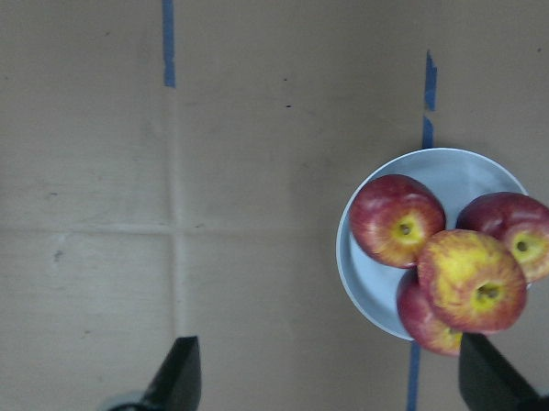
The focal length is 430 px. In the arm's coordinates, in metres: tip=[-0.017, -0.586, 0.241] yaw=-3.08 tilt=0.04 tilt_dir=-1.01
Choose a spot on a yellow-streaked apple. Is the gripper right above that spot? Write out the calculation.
Yellow-streaked apple: pixel (395, 213)
Going straight down, the gripper lands at: (314, 232)
Gap right in the image ≈ 0.061 m
Gap up in the image ≈ 0.026 m
Image right, in the arm's axes = (cos(yaw), sin(yaw)) = (cos(-3.08), sin(-3.08)) = (-0.998, -0.062)
Image up, in the arm's axes = (-sin(yaw), cos(yaw)) = (0.062, -0.998)
Move = gap right × image right + gap up × image up = 0.061 × (-0.998, -0.062) + 0.026 × (0.062, -0.998) = (-0.059, -0.030) m
Goal = tip + move = (-0.017, -0.586) + (-0.059, -0.030) = (-0.076, -0.616) m
Length of the move = √((-0.059)² + (-0.030)²) = 0.066 m
Lined up (within 0.02 m)? 0.066 ≥ 0.02, so no
